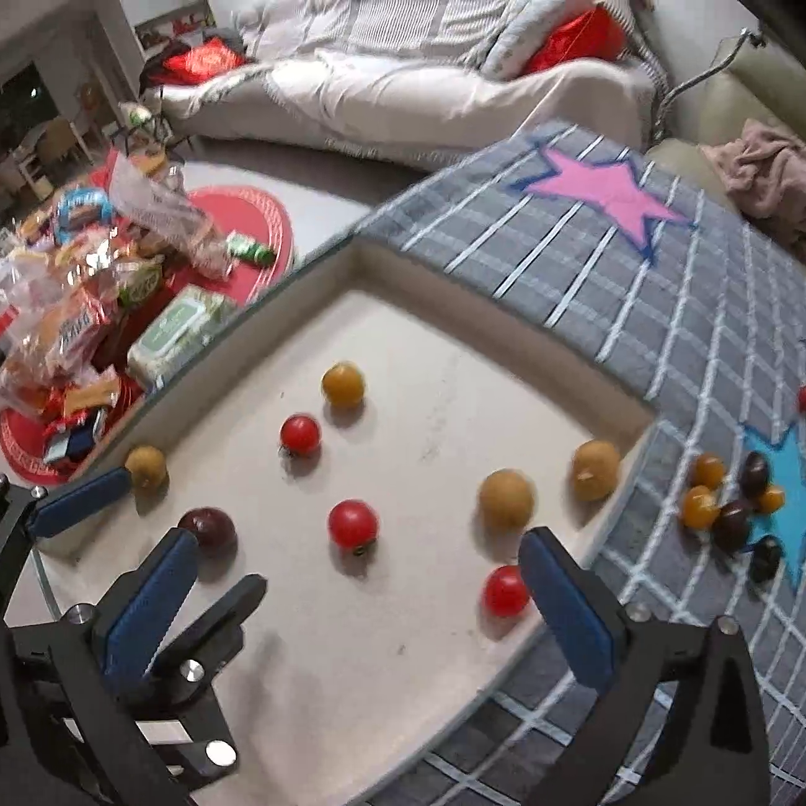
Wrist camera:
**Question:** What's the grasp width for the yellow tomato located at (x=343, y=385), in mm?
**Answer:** 21 mm

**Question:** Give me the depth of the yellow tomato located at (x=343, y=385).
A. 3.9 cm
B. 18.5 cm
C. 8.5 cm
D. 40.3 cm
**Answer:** B

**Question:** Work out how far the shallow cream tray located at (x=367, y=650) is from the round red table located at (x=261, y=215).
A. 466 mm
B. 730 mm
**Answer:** B

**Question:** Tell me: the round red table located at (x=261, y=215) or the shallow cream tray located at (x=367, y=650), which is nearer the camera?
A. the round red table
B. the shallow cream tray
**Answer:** B

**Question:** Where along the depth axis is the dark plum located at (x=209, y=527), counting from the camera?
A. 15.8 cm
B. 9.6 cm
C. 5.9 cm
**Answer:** A

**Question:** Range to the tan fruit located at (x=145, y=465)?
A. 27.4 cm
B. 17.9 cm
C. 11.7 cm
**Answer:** B

